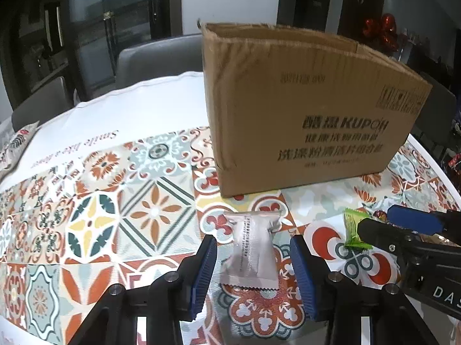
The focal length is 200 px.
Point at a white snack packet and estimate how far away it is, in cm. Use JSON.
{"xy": [251, 266], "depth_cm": 14.6}
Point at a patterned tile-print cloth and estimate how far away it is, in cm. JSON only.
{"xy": [120, 214], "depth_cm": 18.0}
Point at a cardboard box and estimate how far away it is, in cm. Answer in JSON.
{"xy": [302, 107], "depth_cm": 12.8}
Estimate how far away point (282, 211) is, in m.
0.20
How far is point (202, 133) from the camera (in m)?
0.27
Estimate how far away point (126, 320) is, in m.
0.05
